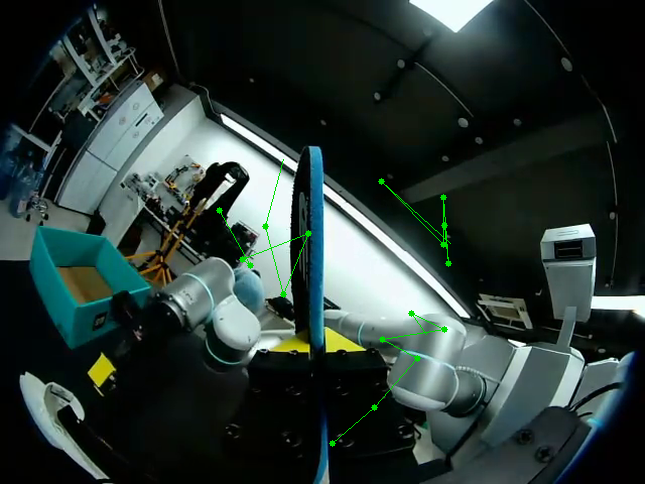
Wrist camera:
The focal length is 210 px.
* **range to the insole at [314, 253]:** 0.09 meters
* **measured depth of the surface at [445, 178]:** 1.96 meters
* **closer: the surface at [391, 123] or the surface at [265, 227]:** The surface at [391, 123]
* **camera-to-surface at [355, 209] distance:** 3.06 meters
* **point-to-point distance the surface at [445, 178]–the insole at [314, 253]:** 2.44 meters
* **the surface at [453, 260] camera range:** 3.49 meters
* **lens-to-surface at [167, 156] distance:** 2.69 meters
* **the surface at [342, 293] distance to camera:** 3.29 meters
